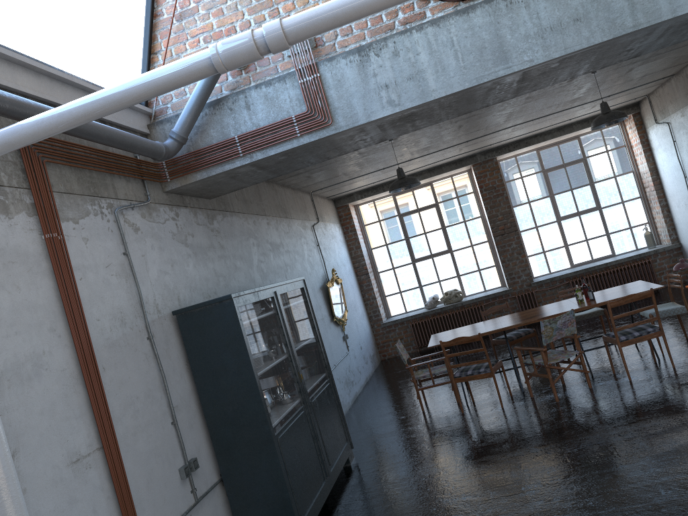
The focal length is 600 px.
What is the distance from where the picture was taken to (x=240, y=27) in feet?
18.4

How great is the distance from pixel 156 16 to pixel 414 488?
17.1 ft

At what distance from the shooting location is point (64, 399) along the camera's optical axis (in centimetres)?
365

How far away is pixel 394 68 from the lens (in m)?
5.23

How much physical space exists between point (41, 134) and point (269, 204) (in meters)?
6.53

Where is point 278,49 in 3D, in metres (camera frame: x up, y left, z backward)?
(0.76, 0.24, -2.17)

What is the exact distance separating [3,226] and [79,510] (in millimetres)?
1749

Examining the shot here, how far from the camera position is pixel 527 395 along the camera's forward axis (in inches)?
305

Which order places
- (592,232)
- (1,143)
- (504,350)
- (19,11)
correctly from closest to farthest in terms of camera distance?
(1,143) < (19,11) < (504,350) < (592,232)

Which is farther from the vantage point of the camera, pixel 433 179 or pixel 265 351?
pixel 433 179

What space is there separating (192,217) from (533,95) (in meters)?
5.37

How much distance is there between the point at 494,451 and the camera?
6.14 m

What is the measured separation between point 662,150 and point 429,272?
217 inches

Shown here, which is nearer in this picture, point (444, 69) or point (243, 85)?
point (444, 69)

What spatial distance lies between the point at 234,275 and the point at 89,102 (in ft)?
15.0

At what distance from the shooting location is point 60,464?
3.47 meters

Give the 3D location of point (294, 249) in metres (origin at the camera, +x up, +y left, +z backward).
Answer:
(0.13, 0.79, -9.51)

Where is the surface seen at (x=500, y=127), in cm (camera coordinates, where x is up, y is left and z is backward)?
(232, -277, -1056)

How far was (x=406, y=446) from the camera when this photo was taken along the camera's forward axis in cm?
711

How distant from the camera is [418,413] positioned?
8.38 m

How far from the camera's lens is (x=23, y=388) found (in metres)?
3.37

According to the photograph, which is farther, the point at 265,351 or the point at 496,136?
the point at 496,136

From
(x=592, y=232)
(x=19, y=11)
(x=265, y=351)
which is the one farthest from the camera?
(x=592, y=232)
